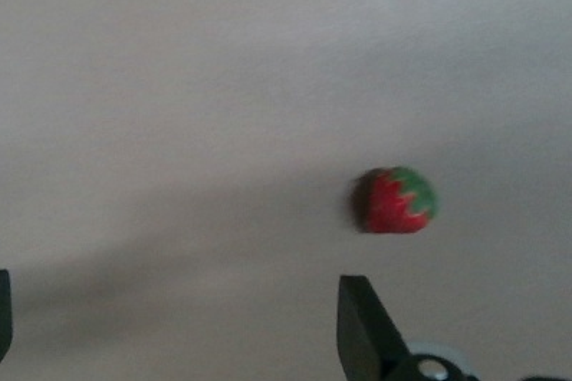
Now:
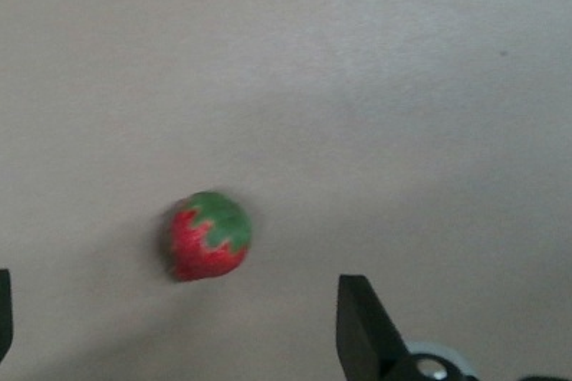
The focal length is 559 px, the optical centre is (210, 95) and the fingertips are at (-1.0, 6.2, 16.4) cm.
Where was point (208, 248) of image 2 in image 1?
[411, 213]
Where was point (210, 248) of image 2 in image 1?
[412, 213]
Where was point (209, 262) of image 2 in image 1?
[407, 224]
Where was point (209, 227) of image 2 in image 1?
[414, 198]
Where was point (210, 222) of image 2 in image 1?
[414, 193]
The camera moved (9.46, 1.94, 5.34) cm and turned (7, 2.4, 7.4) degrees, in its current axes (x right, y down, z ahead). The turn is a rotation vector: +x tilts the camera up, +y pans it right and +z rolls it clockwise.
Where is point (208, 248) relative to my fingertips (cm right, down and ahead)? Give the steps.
Same point in image 1: (411, 213)
Lens distortion: small
Corrected for the turn = (411, 213) rotated by (-7, -2.4, -7.4) degrees = (409, 258)
Disparity in x = 409 - 208 = 201 px
Pixels from centre = 409 - 210 = 199 px
Depth = (focal length * move right - pixels from centre * move ahead) / disparity = (559 * 9.46 - 199 * 5.34) / 201 = (5288.14 - 1062.66) / 201 = 4225.48 / 201 = 21.0 cm
Right of the camera = (x - centre x) * depth / focal length = (208 - 210) * 21.0 / 559 = -0.1 cm
Down from the camera = (y - centre y) * depth / focal length = (248 - 95) * 21.0 / 559 = 5.7 cm
Offset = (right, down, depth) - fingertips = (-0.1, 5.7, 21.0) - (-1.0, 6.2, 16.4) = (0.9, -0.5, 4.6) cm
Would the fingertips close on that exact spot? no
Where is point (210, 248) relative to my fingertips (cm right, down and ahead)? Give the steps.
Same point in image 1: (412, 213)
Lens distortion: small
Corrected for the turn = (412, 213) rotated by (-7, -2.4, -7.4) degrees = (410, 258)
Disparity in x = 410 - 210 = 200 px
Pixels from centre = 410 - 210 = 200 px
Depth = (focal length * move right - pixels from centre * move ahead) / disparity = (559 * 9.46 - 200 * 5.34) / 200 = (5288.14 - 1068) / 200 = 4220.14 / 200 = 21.1 cm
Right of the camera = (x - centre x) * depth / focal length = (210 - 210) * 21.1 / 559 = 0.0 cm
Down from the camera = (y - centre y) * depth / focal length = (248 - 95) * 21.1 / 559 = 5.8 cm
Offset = (right, down, depth) - fingertips = (0.0, 5.8, 21.1) - (-1.0, 6.2, 16.4) = (1.0, -0.4, 4.7) cm
Would the fingertips close on that exact spot? no
